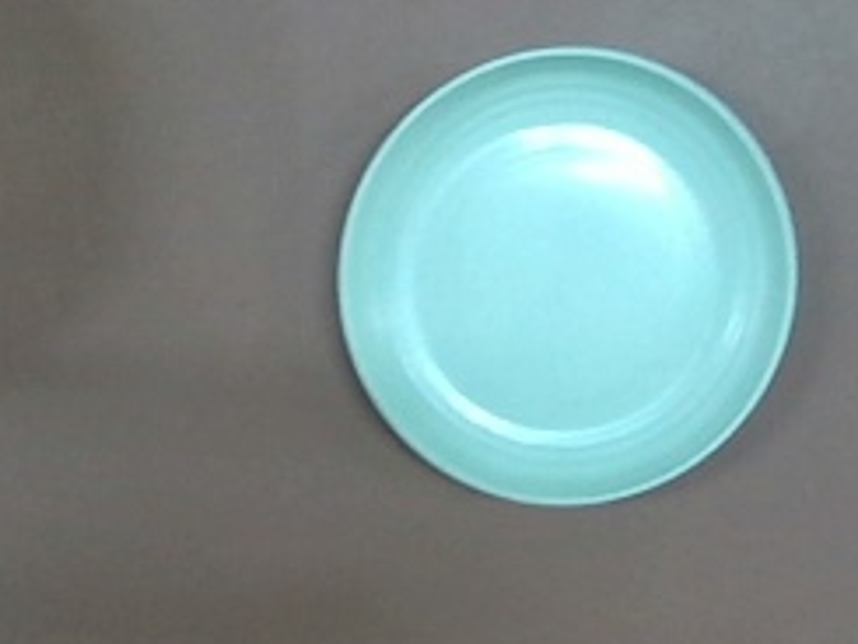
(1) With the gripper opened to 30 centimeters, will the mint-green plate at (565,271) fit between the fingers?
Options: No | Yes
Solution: Yes
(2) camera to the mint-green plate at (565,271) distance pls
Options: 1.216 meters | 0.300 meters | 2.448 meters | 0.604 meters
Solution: 0.604 meters
